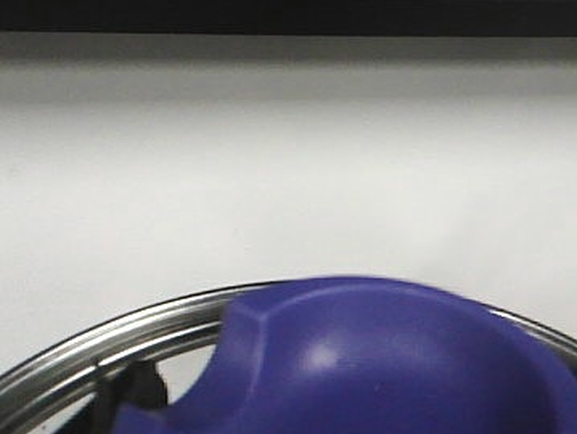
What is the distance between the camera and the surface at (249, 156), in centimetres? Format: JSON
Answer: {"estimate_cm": 40}
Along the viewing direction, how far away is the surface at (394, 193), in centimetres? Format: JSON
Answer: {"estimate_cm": 43}
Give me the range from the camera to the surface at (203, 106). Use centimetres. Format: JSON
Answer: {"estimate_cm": 39}
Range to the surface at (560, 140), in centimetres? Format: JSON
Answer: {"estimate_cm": 44}
